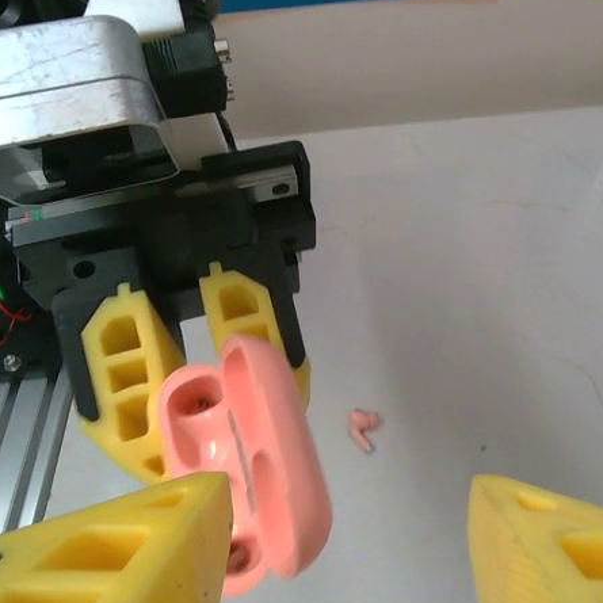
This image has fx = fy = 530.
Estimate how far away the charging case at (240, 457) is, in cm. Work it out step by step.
Real size ≈ 5.5 cm
Edge pixels: (213, 366), (274, 572)
Size in the image = √((274 - 213)² + (572 - 366)²) = 215 px
Distance = focal length · real size / size in the image = 530 · 5.5 / 215 = 13.6 cm
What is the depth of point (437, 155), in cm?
63.7
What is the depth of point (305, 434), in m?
0.126
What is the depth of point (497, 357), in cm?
43.6
